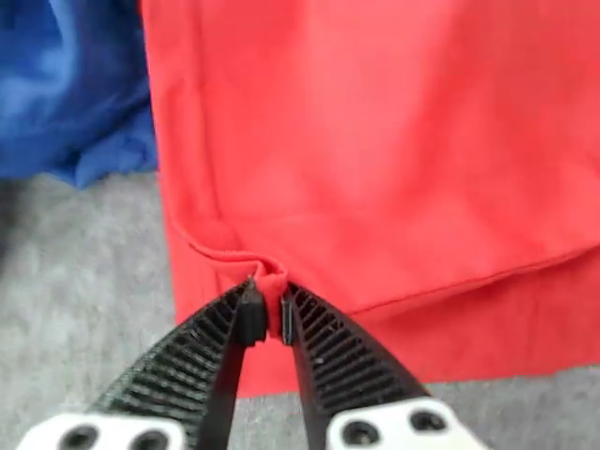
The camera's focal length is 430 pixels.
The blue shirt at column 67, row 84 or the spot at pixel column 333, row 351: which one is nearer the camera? The spot at pixel column 333, row 351.
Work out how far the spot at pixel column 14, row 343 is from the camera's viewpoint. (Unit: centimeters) 17.4 centimeters.
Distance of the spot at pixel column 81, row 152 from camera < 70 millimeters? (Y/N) N.
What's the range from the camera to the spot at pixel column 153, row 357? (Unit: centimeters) 9.2 centimeters.
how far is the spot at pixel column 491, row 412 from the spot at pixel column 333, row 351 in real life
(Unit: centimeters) 12.5 centimeters.
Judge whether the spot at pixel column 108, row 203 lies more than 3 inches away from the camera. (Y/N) Y.
